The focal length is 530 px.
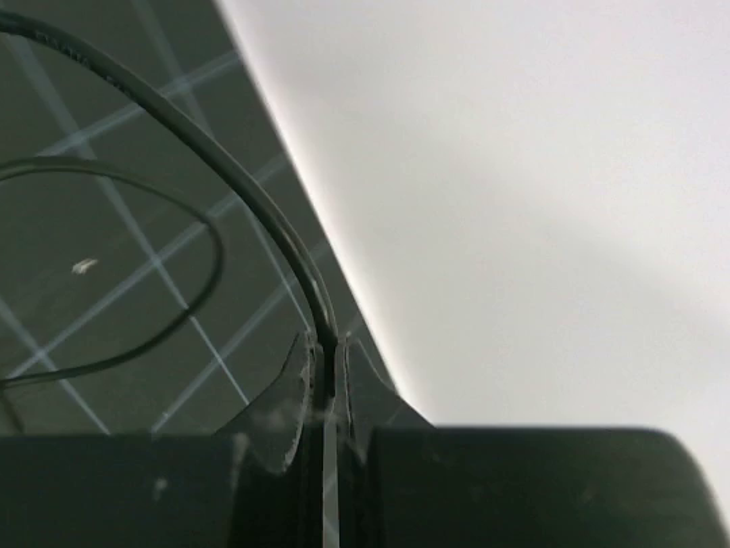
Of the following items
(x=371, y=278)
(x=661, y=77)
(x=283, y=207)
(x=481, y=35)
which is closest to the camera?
(x=661, y=77)

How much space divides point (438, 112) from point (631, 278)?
0.217m

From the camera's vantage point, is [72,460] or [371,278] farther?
[371,278]

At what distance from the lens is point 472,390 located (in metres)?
0.636

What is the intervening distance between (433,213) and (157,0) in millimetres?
297

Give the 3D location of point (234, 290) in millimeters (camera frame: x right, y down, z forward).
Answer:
(-117, 15, 472)

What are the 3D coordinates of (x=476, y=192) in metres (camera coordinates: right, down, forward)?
(0.100, -0.073, 0.482)

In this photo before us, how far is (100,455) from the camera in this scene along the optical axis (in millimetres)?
32

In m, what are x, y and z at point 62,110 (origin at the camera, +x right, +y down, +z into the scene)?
(-0.206, -0.112, 0.353)

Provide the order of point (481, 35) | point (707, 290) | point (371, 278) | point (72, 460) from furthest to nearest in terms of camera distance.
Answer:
point (371, 278), point (707, 290), point (481, 35), point (72, 460)

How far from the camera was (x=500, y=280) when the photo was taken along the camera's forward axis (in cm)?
52.5

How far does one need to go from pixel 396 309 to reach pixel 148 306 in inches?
11.65

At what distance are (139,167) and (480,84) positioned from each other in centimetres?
27.3

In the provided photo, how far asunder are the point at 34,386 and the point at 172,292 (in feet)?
0.397

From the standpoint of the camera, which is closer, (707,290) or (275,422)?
(275,422)

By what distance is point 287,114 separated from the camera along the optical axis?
0.527 metres

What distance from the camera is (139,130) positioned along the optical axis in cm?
40.0

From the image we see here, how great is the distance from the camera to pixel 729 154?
0.376 meters

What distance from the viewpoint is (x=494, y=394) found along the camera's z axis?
0.623 m

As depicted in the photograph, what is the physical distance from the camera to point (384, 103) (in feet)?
1.550

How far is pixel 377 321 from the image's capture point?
0.642 meters

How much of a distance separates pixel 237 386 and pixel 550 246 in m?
0.307

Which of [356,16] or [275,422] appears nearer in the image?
[275,422]
